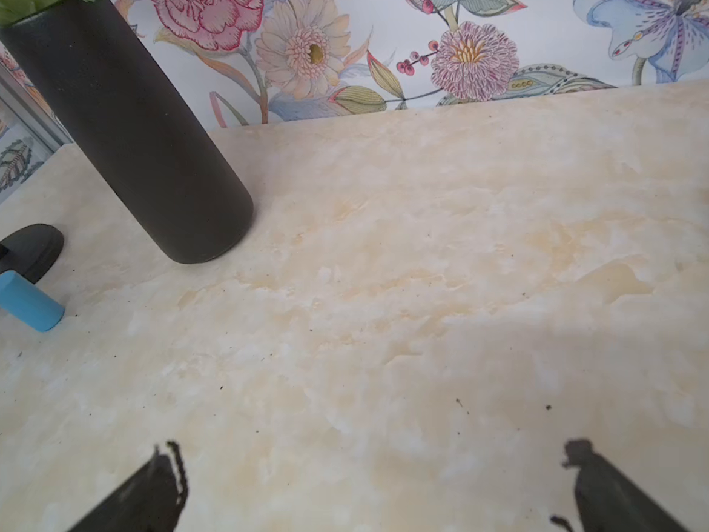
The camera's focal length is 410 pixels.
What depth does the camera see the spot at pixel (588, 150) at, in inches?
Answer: 13.1 in
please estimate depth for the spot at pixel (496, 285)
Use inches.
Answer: 11.2 in
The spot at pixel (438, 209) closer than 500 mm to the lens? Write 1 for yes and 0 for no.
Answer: 1
